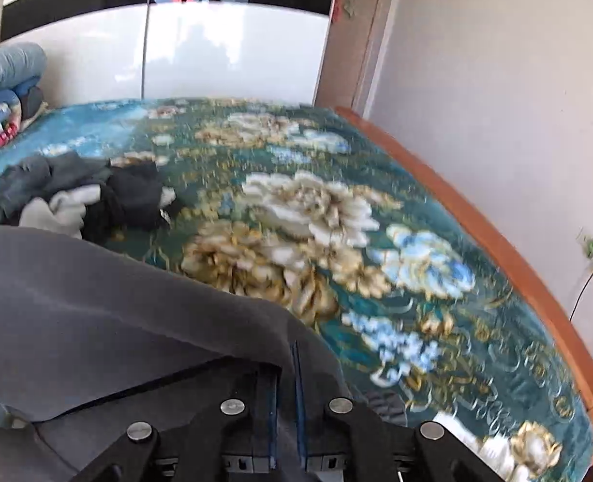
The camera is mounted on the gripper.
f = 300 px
The range from the camera to point (x=218, y=108) is 114.1 cm.
The range from the camera to point (x=352, y=78) is 305.6 cm.
The range from the camera to point (x=41, y=173) is 30.7 cm.
The range from the camera to point (x=263, y=373) is 8.7 cm.
The range from the camera to point (x=473, y=94) is 171.4 cm.
The range from the camera to point (x=248, y=439) is 5.8 cm.
The estimated depth of point (x=441, y=447) from the camera is 5.1 cm.
